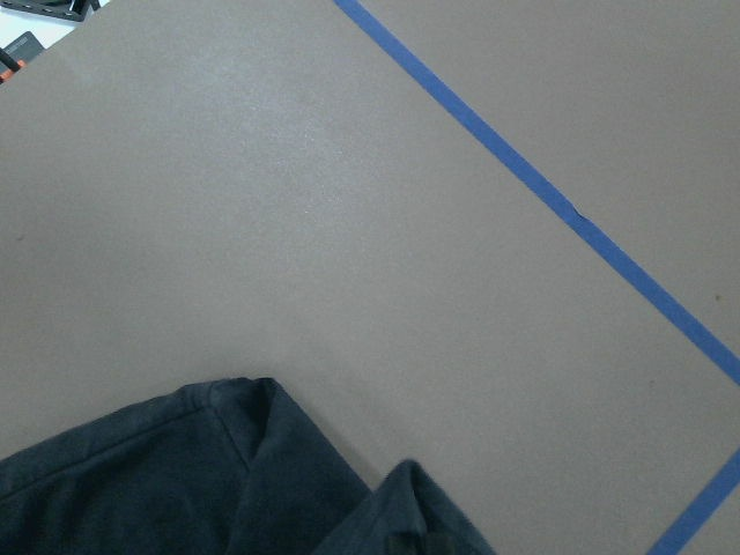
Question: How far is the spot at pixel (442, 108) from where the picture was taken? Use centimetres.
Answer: 29.0 cm.

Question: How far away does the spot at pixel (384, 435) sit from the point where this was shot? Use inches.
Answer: 10.0 in.

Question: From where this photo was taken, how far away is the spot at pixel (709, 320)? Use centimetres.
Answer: 26.3 cm.

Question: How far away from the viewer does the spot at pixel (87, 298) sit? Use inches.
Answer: 10.6 in.

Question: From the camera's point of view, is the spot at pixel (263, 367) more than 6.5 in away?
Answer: Yes.

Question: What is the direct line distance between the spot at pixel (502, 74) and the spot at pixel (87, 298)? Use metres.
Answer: 0.248 m.

